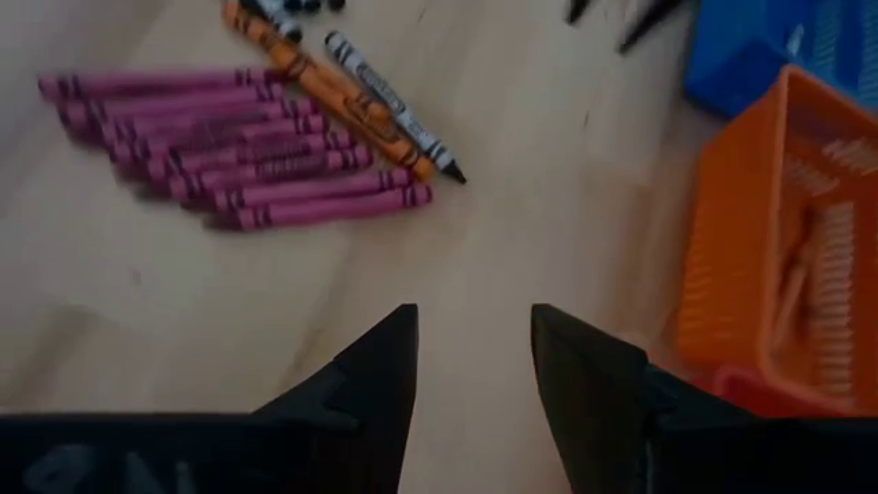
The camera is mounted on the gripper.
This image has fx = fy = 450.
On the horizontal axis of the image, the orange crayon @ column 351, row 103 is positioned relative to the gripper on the left.
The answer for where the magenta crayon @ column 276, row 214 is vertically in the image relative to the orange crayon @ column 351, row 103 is down.
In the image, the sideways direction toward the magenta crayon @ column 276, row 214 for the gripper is left.
